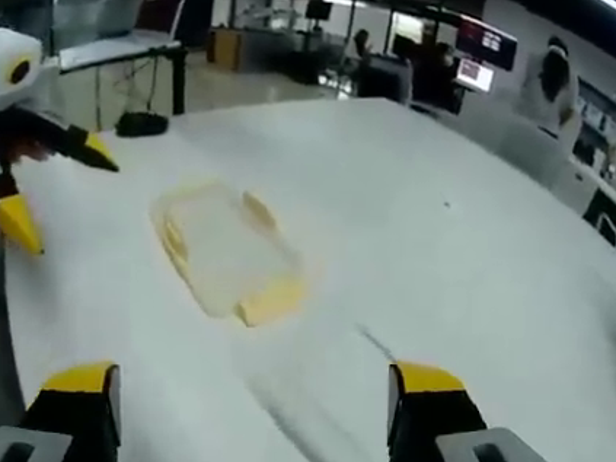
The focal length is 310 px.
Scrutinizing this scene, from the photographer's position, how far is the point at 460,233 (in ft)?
1.397

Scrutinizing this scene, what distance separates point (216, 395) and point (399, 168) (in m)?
0.499

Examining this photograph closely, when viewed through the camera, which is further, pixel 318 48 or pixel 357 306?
pixel 318 48

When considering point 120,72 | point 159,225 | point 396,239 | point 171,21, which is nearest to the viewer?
point 159,225

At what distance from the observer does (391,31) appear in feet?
12.811

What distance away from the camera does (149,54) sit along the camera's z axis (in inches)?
19.37

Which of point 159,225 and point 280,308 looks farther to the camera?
point 159,225

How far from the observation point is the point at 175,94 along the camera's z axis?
0.747 meters

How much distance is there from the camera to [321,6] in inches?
143.06

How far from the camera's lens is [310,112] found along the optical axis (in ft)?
2.402

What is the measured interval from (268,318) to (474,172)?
63.9 centimetres

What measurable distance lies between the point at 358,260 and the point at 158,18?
692 mm

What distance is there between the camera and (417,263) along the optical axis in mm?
350

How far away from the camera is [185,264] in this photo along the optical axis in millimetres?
270

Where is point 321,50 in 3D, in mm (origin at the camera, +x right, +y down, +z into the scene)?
(302, -2682, 4074)

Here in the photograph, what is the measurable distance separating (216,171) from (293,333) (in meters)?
0.268

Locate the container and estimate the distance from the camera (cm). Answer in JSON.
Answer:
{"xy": [222, 245], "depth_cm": 30.3}

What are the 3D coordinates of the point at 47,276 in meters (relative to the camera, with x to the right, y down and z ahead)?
(-0.241, 0.046, 0.212)
